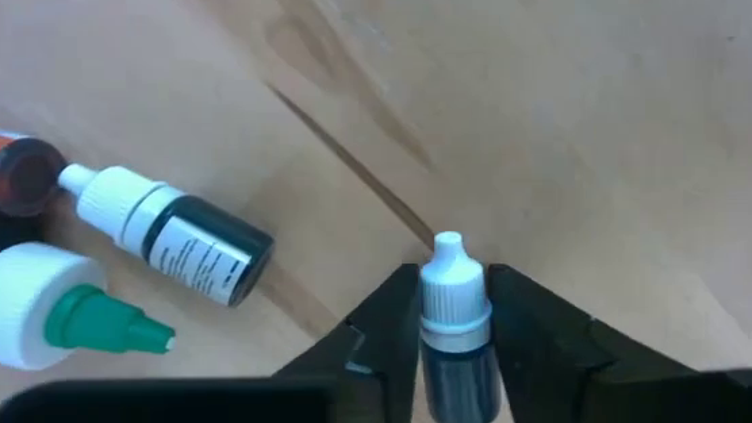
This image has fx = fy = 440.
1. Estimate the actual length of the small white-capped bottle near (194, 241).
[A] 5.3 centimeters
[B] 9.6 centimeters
[A]
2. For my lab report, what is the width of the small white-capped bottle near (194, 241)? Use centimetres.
1.7 centimeters
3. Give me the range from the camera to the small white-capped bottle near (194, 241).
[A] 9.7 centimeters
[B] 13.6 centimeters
[A]
